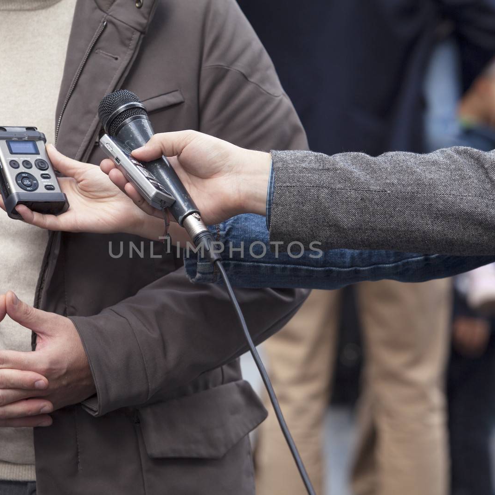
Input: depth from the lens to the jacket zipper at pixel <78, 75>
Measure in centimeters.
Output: 144.9
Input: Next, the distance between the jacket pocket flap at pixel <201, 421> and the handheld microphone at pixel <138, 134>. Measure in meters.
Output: 0.337
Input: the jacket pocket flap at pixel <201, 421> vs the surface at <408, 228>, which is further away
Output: jacket pocket flap at pixel <201, 421>
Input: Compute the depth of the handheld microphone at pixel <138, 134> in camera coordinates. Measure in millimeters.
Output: 1335
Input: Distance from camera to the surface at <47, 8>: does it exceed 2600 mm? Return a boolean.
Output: false
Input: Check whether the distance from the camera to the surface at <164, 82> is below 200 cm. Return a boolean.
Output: true
